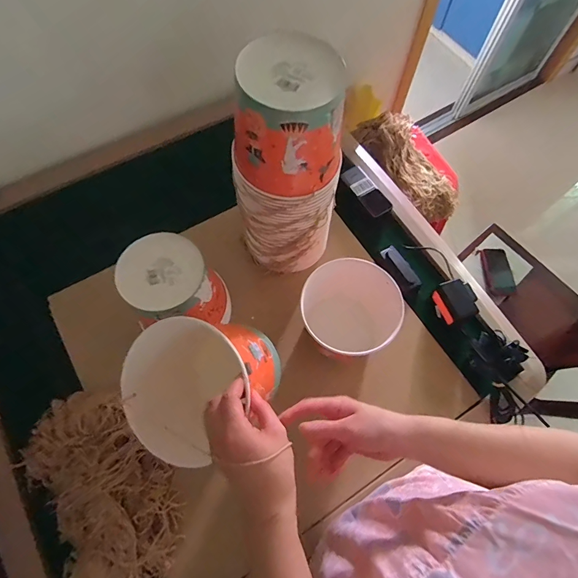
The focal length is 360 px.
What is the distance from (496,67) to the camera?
70.17 inches

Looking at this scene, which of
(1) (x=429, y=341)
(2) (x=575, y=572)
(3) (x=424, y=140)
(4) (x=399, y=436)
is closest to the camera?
(2) (x=575, y=572)

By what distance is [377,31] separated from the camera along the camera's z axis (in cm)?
116.8

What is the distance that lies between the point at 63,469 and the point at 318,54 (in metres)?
0.67

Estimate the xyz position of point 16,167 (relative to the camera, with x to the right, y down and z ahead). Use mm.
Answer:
(-580, -257, 805)

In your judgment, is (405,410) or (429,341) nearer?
(405,410)

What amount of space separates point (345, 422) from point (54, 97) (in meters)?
0.85

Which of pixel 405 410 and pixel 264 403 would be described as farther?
pixel 405 410

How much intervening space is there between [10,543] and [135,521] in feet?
0.64

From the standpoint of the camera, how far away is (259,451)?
0.32 m

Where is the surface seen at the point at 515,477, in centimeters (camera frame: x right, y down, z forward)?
(22.6, 18.8, 34.7)

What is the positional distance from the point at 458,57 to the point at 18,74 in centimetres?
217.8

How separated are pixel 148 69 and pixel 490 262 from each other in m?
1.05

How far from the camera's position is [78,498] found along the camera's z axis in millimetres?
512

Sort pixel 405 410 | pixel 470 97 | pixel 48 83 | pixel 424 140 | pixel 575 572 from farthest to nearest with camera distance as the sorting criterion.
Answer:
pixel 470 97, pixel 424 140, pixel 48 83, pixel 405 410, pixel 575 572

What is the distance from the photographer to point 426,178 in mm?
987

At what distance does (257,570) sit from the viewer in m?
0.34

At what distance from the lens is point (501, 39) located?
5.551 feet

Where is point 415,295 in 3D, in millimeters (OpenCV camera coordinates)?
(250, 14, 707)

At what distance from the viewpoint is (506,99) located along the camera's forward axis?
1.95 meters

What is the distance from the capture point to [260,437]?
33.4 centimetres

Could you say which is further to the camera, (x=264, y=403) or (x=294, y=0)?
(x=294, y=0)

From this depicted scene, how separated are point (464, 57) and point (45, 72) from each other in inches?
86.50
